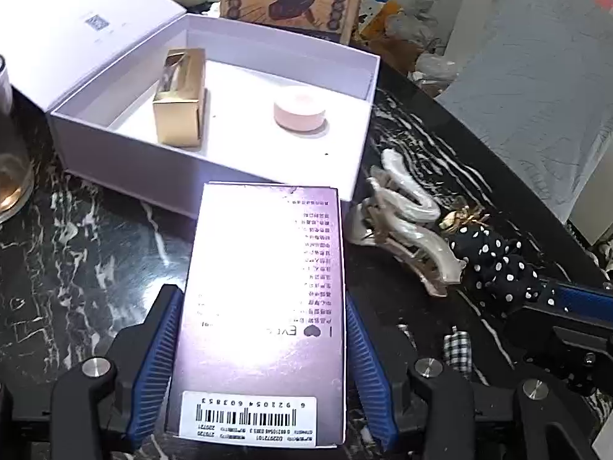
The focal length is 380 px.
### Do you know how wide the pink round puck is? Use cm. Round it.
5 cm.

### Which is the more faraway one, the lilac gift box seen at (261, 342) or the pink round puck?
The pink round puck.

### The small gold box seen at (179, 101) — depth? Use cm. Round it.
28 cm.

